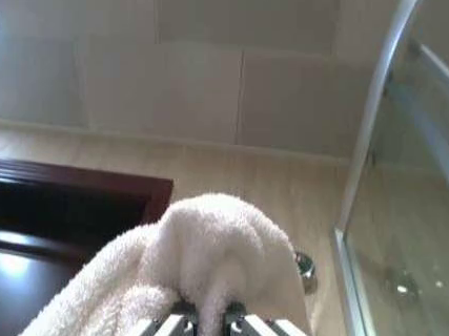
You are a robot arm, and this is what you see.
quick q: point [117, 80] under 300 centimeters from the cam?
Yep

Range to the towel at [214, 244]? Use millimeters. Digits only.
213

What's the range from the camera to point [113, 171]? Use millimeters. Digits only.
1163

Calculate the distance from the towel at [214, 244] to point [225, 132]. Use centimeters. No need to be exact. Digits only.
110

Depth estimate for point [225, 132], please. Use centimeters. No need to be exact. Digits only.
131

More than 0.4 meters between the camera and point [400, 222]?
Yep

